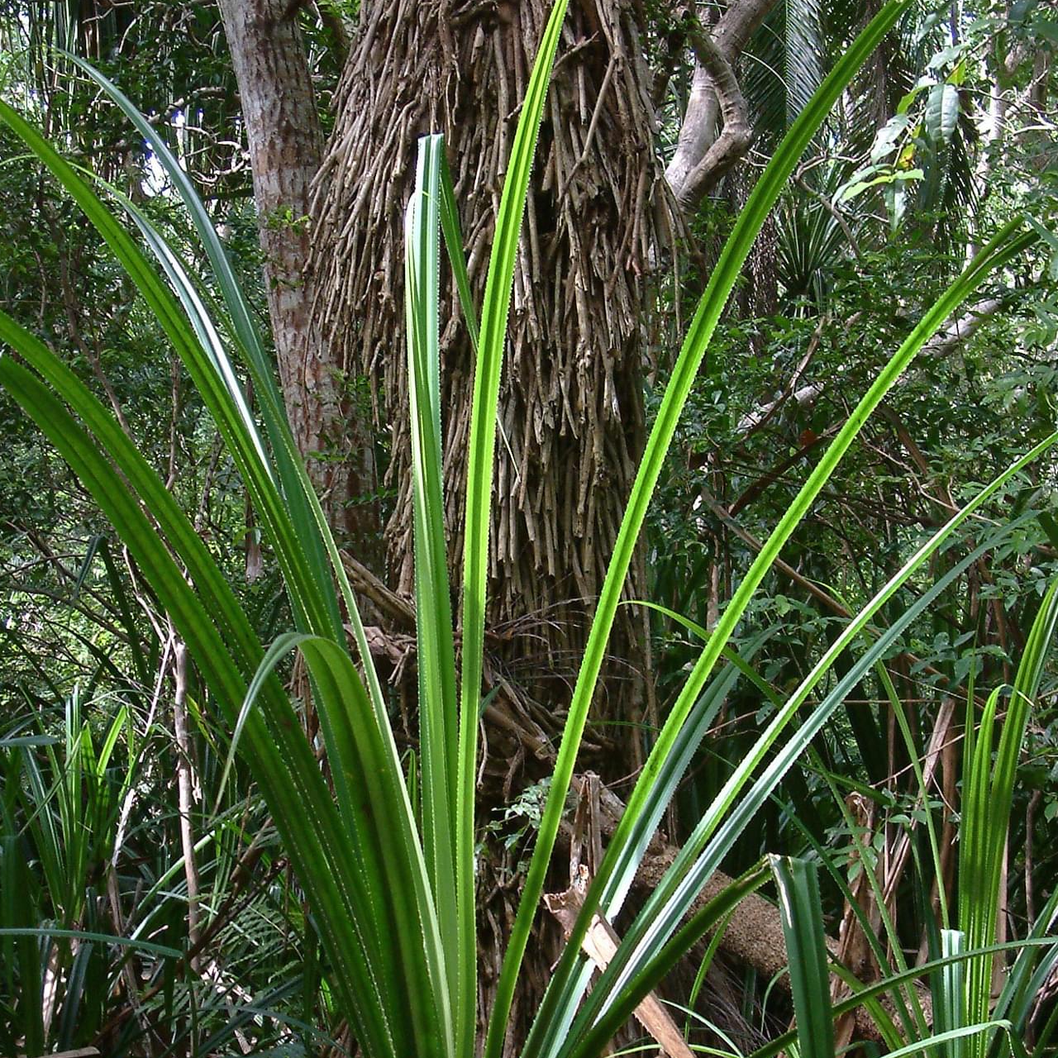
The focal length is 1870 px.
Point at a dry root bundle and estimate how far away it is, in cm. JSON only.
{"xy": [565, 257], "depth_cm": 307.0}
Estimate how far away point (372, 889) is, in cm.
204.3
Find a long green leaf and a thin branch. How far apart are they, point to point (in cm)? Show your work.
Long green leaf: pixel (479, 478), depth: about 221.5 cm
Thin branch: pixel (927, 355), depth: about 387.7 cm
Difference across the image: about 94.4 cm
Depth difference = 387.7 - 221.5 = 166.2 cm
Distance = sqrt(difference across the image^2 + depth difference^2) = sqrt(94.4^2 + 166.2^2) = 191.1 cm
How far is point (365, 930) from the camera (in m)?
2.071
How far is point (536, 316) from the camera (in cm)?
300.3
